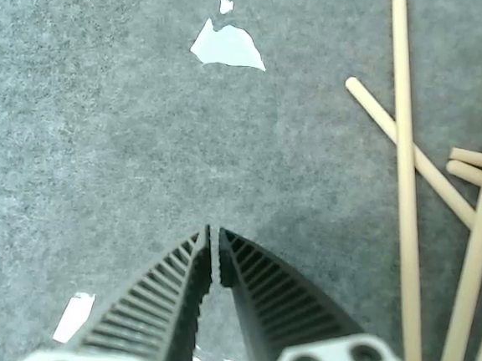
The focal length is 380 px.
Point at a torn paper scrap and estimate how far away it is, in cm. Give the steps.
Pixel: (229, 45)
Edge pixels: (227, 64), (232, 26)
Span in pixels = √((232 − 227)² + (64 − 26)²) = 38 px
Actual span ≈ 1.7 cm
Depth = focal length × actual span / span in pixels = 380 × 1.7 / 38 = 17.0 cm
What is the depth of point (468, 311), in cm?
12.5
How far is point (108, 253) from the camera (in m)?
0.153
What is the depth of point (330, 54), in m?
0.152
